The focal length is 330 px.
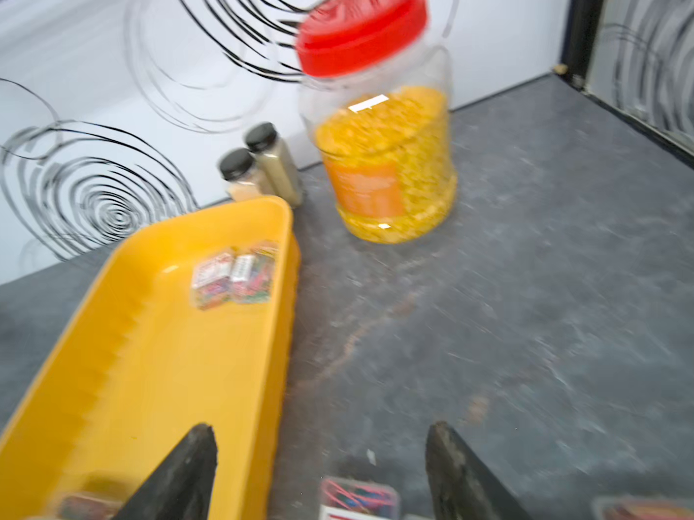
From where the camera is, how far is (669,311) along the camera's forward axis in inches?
10.31

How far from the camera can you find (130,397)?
0.338m

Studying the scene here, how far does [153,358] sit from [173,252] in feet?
0.428

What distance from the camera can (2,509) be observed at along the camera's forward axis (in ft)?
0.826

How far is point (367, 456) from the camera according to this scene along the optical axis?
255 mm

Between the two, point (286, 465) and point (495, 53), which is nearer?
point (286, 465)

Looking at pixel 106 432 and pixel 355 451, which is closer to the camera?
pixel 355 451

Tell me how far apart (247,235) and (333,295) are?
0.443 ft

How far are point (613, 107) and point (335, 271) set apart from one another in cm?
43.6

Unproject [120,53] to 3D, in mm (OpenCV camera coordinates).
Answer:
(-302, -256, 407)

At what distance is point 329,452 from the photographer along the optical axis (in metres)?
0.263

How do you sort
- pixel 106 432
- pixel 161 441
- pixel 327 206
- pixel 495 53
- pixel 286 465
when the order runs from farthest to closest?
pixel 495 53 → pixel 327 206 → pixel 106 432 → pixel 161 441 → pixel 286 465

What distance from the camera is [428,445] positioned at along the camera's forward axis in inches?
3.82

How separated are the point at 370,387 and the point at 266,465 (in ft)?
0.321

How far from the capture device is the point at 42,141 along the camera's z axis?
1.531 ft

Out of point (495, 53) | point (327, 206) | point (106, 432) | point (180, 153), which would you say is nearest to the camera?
point (106, 432)

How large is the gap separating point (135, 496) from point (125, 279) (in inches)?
15.53

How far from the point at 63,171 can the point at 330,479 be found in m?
0.598

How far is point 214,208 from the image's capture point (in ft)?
1.270

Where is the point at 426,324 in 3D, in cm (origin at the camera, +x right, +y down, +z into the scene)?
(6.9, 5.3, 30.5)

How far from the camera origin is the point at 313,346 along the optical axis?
12.71 inches

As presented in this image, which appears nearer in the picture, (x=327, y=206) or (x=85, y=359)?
(x=85, y=359)

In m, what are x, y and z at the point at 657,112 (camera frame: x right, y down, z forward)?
(0.363, -0.163, 0.418)
